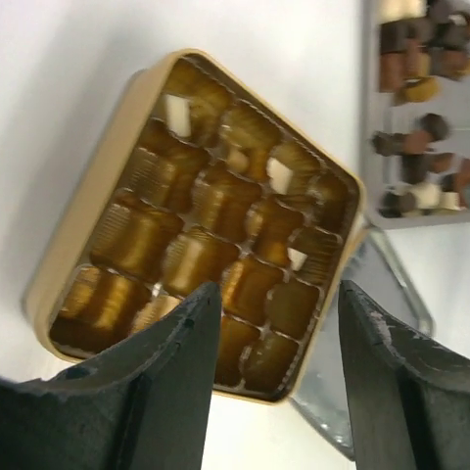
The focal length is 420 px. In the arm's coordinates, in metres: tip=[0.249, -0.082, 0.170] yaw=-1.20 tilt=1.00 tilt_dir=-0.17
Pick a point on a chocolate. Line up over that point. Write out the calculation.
Chocolate: pixel (434, 122)
Going straight down, the gripper lands at: (133, 253)
Gap right in the image ≈ 0.332 m
Gap up in the image ≈ 0.119 m
Image right, in the arm's axes = (cos(yaw), sin(yaw)) = (cos(-1.20), sin(-1.20)) = (0.362, -0.932)
Image up, in the arm's axes = (-sin(yaw), cos(yaw)) = (0.932, 0.362)
Move = gap right * image right + gap up * image up = 0.332 * (0.362, -0.932) + 0.119 * (0.932, 0.362) = (0.231, -0.266) m
Goal = tip + move = (0.249, -0.082) + (0.231, -0.266) = (0.480, -0.348) m
Length of the move = sqrt(0.231^2 + (-0.266)^2) = 0.352 m
Lined up before moving (within 0.02 m)? 0.352 >= 0.02, so no
